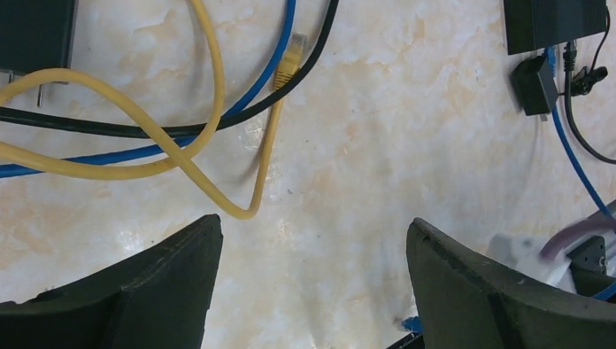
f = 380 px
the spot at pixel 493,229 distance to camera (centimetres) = 41.5
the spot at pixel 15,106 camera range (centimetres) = 20.5
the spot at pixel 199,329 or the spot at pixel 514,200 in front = spot at pixel 199,329
